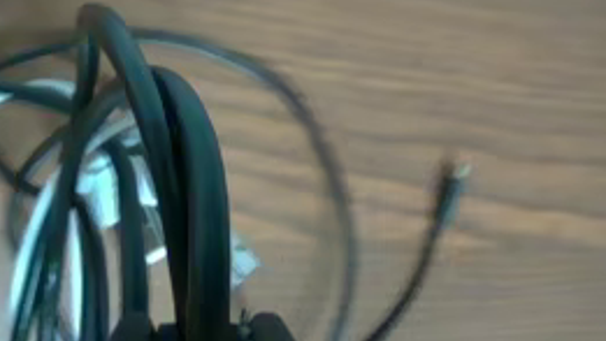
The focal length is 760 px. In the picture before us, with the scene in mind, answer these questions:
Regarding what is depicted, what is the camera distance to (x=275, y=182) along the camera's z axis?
0.362 m

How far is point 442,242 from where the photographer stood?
40.4cm

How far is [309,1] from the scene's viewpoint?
37.1cm

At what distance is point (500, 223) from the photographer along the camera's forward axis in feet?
1.378

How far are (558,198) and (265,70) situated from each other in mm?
185

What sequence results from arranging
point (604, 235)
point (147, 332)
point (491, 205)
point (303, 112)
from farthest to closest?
point (604, 235) > point (491, 205) > point (303, 112) > point (147, 332)

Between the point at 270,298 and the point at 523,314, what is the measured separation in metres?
0.147

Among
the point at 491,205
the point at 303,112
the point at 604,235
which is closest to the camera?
the point at 303,112

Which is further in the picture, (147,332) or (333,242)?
(333,242)

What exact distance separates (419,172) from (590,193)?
11.3 cm

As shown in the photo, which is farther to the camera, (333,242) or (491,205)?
(491,205)

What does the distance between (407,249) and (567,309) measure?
0.107 meters

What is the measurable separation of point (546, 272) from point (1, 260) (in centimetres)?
28.5

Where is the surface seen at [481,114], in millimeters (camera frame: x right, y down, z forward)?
(94, -31, 416)

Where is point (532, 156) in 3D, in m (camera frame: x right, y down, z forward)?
(0.123, -0.009, 0.430)

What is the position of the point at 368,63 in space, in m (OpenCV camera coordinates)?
(0.032, -0.054, 0.386)

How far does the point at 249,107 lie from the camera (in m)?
0.357

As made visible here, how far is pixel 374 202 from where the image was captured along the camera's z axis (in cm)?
38.6

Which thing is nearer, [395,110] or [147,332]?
[147,332]

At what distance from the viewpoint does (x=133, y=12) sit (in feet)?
1.086

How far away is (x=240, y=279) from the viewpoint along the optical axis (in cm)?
35.3

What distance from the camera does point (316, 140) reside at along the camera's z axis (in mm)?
372

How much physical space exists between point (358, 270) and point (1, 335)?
169 millimetres
